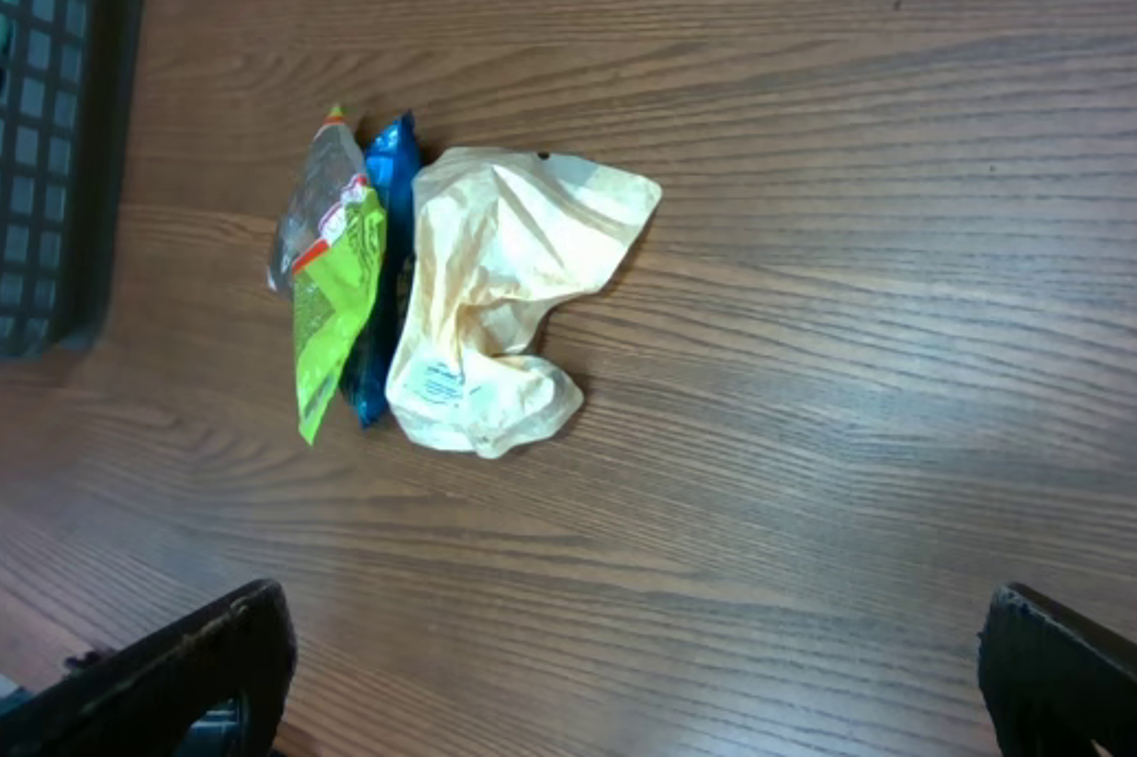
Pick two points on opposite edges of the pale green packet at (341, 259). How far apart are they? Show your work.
Actual span ≈ 13.1 cm
Opposite edges: (296, 396), (367, 184)
Apparent span = √((367 − 296)² + (396 − 184)²) = 224 px
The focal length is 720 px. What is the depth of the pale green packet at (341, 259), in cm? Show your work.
Depth = focal length × actual span ÷ apparent span = 720 × 13.1 ÷ 224 = 42.1 cm
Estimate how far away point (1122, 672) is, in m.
0.069
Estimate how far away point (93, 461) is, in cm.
59.0
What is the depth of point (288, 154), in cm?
51.9
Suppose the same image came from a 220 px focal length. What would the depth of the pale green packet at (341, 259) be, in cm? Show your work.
Depth = focal length × actual span ÷ apparent span = 220 × 13.1 ÷ 224 = 12.9 cm
